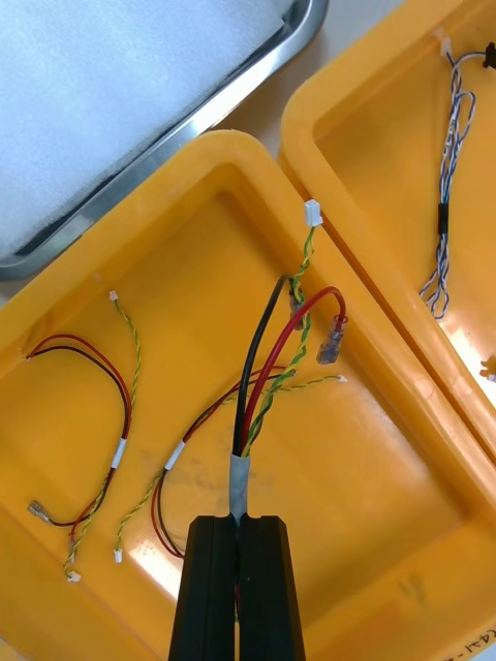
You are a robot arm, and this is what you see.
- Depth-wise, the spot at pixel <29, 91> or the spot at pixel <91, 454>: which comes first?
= spot at pixel <29, 91>
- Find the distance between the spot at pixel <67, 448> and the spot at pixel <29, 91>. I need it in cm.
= 22.6
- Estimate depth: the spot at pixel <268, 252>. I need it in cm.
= 26.0
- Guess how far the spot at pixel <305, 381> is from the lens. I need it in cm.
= 27.9
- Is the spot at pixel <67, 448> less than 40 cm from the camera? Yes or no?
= Yes.
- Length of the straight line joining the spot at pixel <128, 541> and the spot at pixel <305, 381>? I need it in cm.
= 17.6
